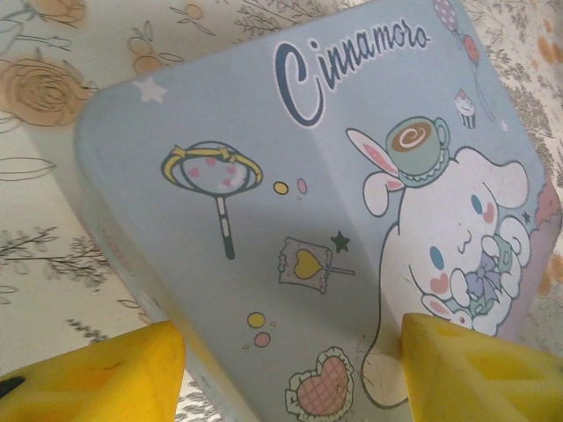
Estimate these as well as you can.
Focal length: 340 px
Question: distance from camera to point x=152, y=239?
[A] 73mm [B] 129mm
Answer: [A]

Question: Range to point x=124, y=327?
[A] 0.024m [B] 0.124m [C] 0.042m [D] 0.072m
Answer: [B]

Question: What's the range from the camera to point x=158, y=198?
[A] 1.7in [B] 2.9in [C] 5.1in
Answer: [B]

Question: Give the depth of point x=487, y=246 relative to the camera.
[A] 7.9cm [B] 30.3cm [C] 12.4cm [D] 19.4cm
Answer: [C]

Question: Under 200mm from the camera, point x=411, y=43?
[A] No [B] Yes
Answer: [B]

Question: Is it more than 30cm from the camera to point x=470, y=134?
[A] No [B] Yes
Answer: [A]

